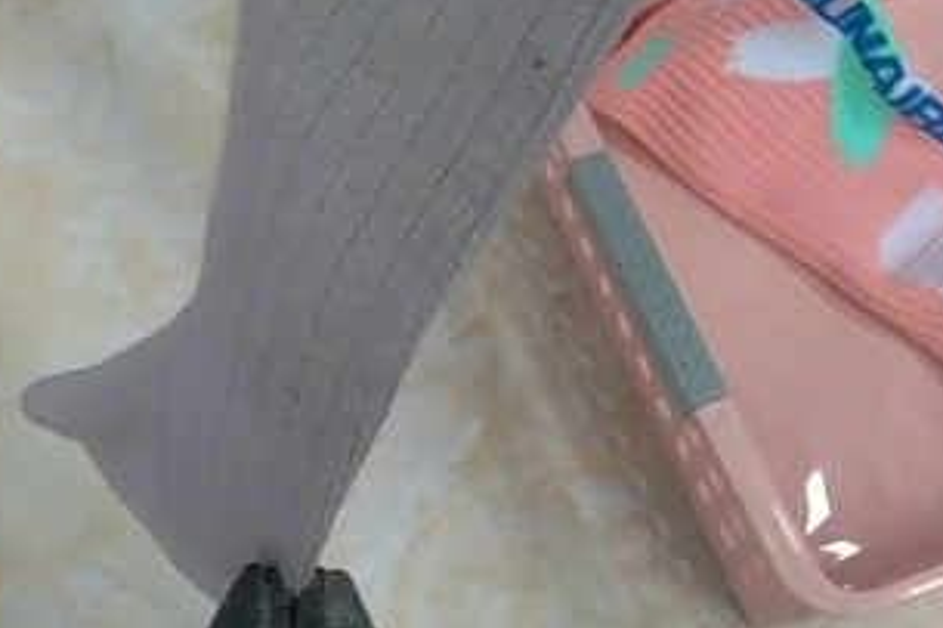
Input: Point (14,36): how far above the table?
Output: Its height is 0.0 centimetres.
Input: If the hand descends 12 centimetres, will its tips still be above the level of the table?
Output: Yes
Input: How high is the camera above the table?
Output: The camera is at 41.9 centimetres.
